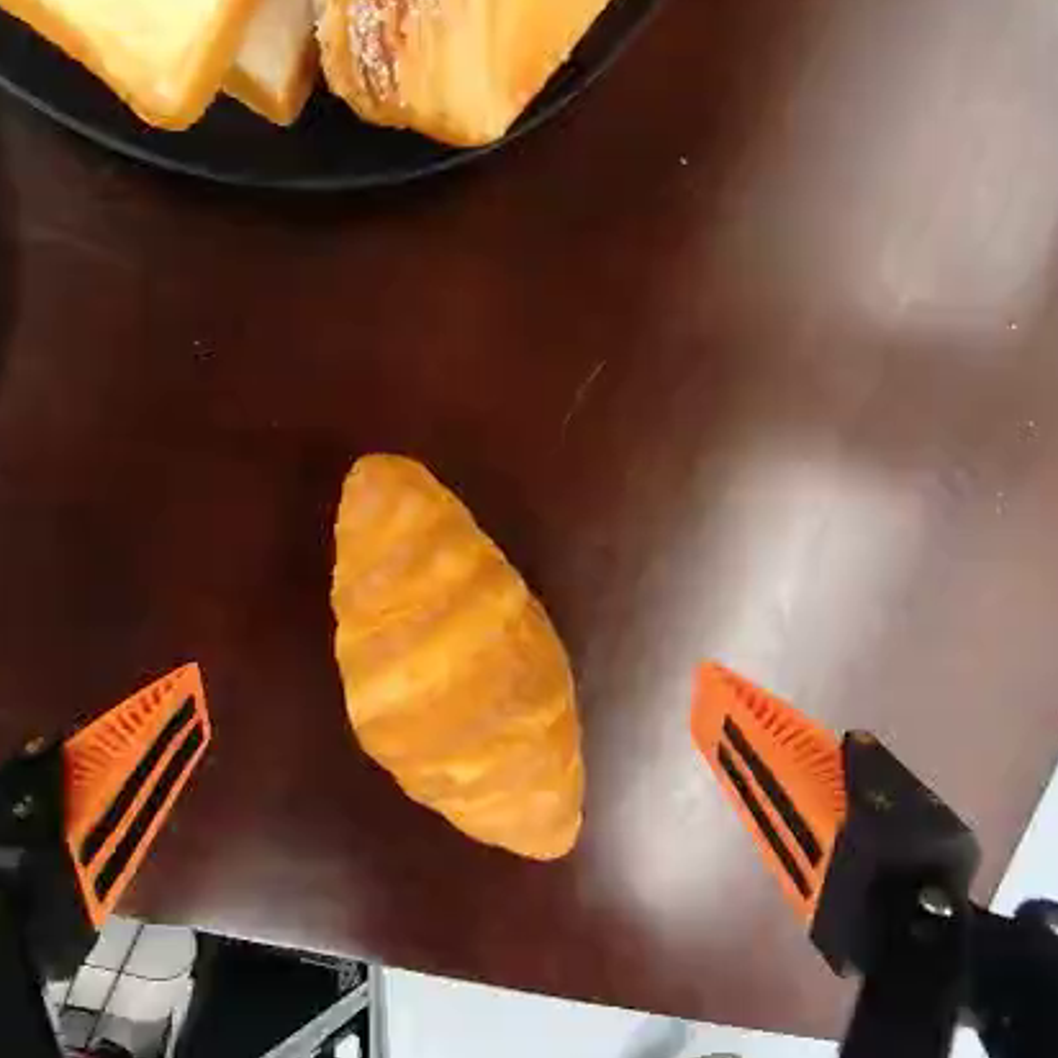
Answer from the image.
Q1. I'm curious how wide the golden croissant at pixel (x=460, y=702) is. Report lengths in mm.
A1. 63

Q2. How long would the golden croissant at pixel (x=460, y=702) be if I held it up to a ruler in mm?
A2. 118

